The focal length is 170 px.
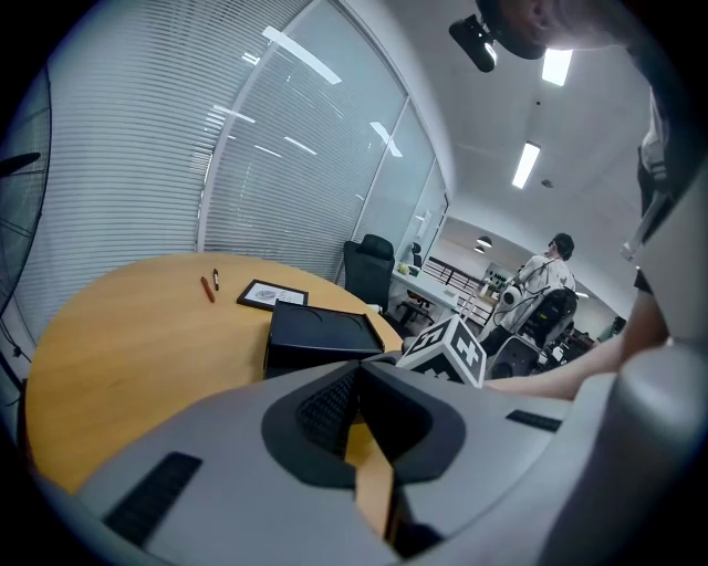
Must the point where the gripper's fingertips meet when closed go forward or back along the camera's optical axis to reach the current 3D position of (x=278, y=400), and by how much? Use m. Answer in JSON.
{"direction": "back", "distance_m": 0.054}

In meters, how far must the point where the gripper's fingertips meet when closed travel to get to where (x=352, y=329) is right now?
0.290

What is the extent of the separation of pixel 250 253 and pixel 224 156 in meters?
0.509

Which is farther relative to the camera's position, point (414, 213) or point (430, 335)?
point (414, 213)

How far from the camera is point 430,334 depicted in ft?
0.585

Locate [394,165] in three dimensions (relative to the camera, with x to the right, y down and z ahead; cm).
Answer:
(36.4, -110.6, 137.1)

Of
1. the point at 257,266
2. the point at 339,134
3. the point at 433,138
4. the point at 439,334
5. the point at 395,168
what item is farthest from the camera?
the point at 433,138

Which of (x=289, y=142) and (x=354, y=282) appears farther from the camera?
(x=354, y=282)

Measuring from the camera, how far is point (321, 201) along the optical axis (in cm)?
102.9

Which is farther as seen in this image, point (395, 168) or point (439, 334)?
point (395, 168)

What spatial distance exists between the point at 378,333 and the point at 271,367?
14.50 inches

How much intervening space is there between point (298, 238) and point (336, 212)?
0.357m

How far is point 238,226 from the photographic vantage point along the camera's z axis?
716mm

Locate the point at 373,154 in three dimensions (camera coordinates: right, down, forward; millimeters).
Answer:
(138, -1011, 1127)

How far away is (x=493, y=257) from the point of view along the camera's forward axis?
3.793m

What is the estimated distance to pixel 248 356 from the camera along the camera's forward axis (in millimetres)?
287

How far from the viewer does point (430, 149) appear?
1.711m

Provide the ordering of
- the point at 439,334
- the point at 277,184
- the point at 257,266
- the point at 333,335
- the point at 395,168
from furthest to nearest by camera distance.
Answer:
1. the point at 395,168
2. the point at 277,184
3. the point at 257,266
4. the point at 333,335
5. the point at 439,334

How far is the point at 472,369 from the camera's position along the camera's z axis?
0.423 ft

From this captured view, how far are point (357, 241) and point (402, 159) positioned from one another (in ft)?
3.137

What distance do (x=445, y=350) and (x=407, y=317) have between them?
1.267 m

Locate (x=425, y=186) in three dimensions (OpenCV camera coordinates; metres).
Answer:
(0.975, -1.347, 2.061)

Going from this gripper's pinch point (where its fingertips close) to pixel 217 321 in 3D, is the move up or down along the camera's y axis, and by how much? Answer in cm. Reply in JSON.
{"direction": "down", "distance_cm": 3.9}

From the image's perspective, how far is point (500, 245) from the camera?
3552 mm

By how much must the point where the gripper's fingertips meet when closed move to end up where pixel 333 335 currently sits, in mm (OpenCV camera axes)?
(-56, 62, 238)

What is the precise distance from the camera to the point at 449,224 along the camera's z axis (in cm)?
424.0

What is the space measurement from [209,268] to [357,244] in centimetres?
107.2
